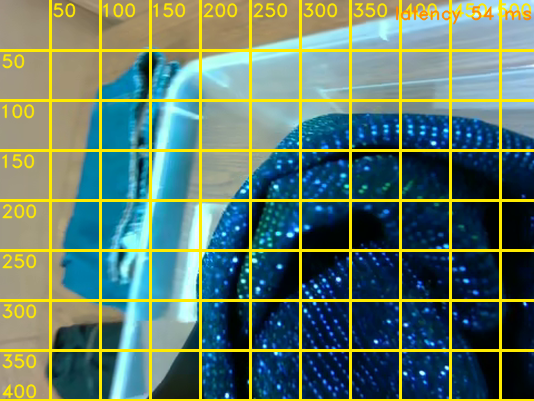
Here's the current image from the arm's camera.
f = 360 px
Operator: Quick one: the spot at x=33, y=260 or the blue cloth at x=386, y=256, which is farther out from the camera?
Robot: The spot at x=33, y=260
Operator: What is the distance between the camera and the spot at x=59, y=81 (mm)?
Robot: 675 millimeters
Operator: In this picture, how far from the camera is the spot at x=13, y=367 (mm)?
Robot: 677 millimeters
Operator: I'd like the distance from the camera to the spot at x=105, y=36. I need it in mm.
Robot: 697 millimeters
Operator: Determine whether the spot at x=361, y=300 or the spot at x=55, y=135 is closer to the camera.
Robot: The spot at x=361, y=300
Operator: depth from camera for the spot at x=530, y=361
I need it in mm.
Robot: 71 millimeters
